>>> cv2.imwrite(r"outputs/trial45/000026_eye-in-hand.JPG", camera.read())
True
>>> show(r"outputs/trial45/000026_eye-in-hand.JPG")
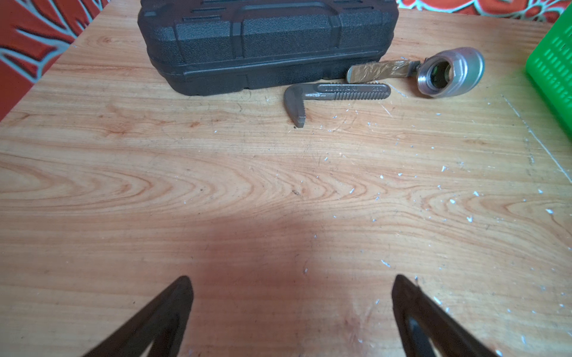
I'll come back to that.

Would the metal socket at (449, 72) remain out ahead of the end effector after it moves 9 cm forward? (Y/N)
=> Y
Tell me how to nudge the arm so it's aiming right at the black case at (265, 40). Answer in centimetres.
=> Left by 2.1 cm, up by 10.6 cm
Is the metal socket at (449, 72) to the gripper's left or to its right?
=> Right
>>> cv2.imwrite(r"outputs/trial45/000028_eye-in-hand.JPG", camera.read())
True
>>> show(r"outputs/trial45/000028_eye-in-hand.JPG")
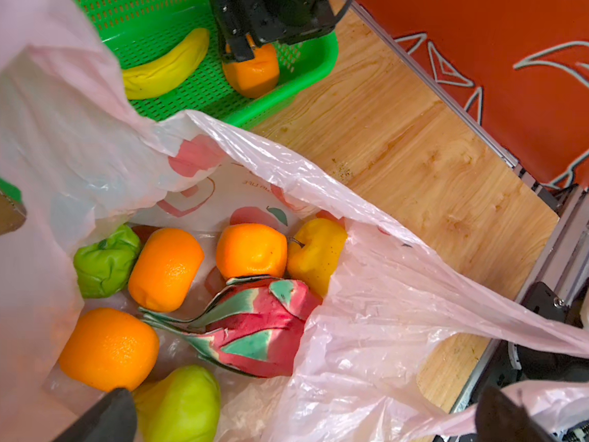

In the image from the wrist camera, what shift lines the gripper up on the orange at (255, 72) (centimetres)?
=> Left by 5.4 cm, up by 3.9 cm
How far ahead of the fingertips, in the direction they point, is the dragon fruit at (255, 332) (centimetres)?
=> 15.7 cm
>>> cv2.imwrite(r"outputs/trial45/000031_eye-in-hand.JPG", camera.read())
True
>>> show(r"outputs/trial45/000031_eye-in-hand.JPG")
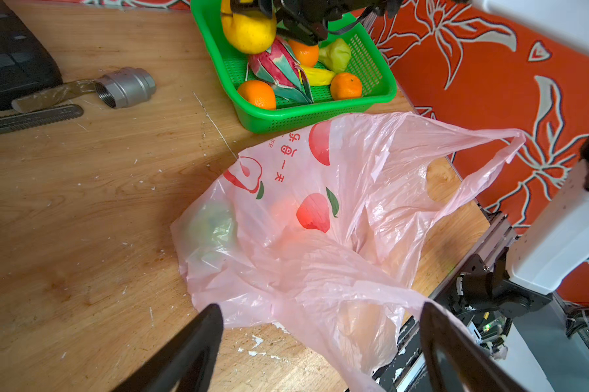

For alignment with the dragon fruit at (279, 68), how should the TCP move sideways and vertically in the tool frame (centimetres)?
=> Left by 7.3 cm, up by 9.2 cm
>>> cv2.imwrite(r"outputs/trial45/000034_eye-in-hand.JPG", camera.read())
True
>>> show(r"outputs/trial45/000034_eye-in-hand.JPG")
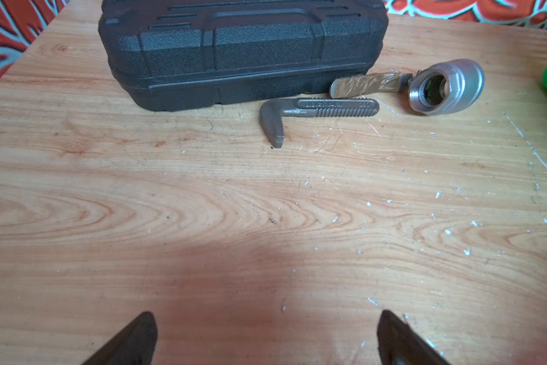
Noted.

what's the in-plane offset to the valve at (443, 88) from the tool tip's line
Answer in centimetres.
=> Right by 16.6 cm, up by 7.6 cm
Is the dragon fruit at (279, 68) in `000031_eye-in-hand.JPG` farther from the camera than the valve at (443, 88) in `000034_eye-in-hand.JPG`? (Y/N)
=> Y
